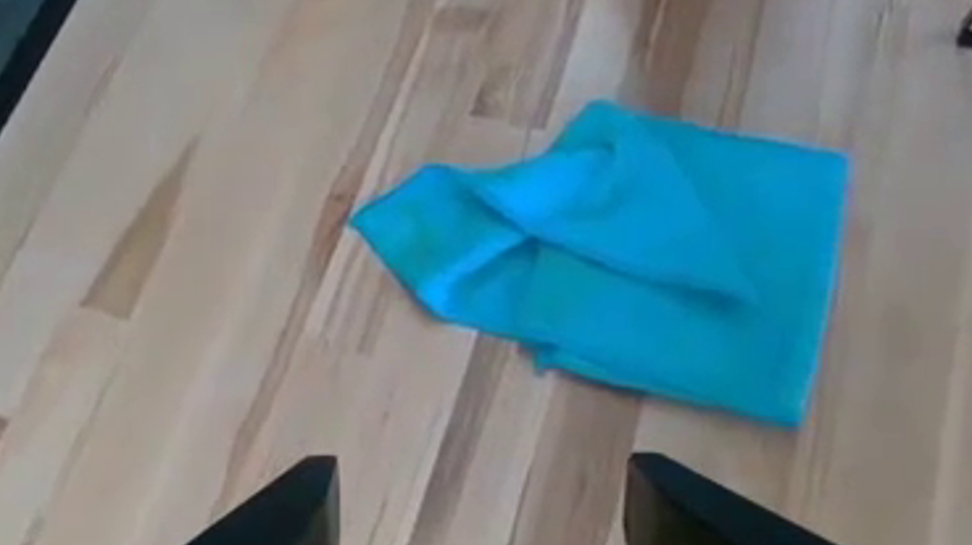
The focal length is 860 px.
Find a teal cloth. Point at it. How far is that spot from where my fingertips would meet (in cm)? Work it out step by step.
Where the fingertips would meet: at (495, 488), depth ≈ 10.9 cm
Teal cloth: at (633, 251), depth ≈ 42.0 cm
Forward = object depth − fingertip depth = 42.0 − 10.9 = 31.1 cm
Right of the fingertips ≈ 9.8 cm
Down from the fingertips ≈ -6.3 cm
Distance = √(forward² + right² + down²) = √(31.1² + 9.8² + (-6.3)²) = 33.2 cm
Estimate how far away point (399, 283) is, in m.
0.449
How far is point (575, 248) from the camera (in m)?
0.425
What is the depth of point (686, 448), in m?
0.403
